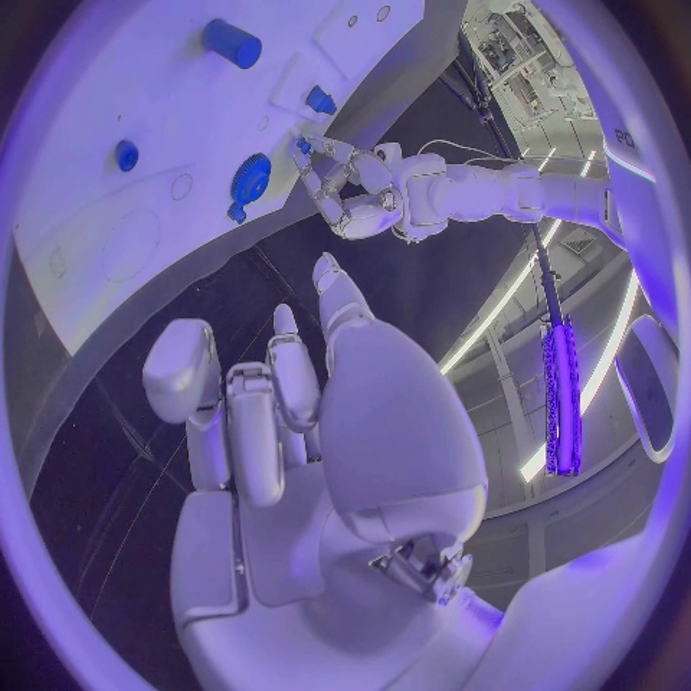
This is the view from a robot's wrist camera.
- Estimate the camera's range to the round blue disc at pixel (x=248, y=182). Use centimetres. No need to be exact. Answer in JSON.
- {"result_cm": 19}
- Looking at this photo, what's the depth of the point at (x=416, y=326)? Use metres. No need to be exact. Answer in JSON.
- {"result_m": 1.13}
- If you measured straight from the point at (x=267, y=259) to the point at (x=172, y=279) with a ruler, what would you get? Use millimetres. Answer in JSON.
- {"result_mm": 804}
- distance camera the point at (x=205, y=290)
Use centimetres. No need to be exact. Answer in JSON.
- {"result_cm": 68}
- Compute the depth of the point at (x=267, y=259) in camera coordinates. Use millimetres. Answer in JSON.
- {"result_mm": 932}
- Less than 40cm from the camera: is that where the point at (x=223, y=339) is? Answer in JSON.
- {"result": false}
